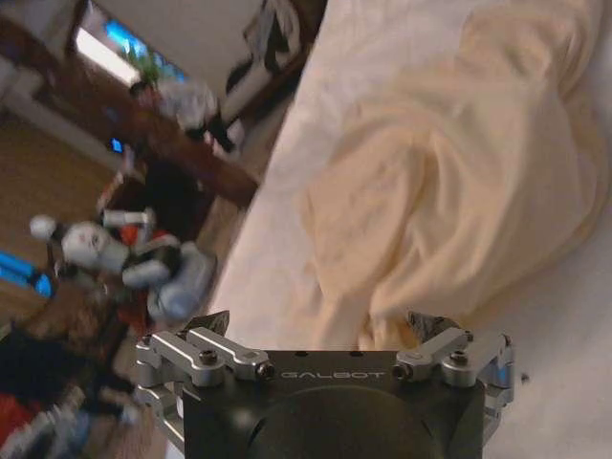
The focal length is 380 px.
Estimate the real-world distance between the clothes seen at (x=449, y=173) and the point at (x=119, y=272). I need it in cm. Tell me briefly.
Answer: From the clothes seen at (x=449, y=173) to the point at (x=119, y=272) it is 257 cm.
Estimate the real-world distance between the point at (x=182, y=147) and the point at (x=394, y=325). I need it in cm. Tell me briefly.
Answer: From the point at (x=182, y=147) to the point at (x=394, y=325) it is 79 cm.
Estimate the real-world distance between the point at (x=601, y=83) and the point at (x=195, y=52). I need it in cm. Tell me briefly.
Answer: From the point at (x=601, y=83) to the point at (x=195, y=52) it is 453 cm.
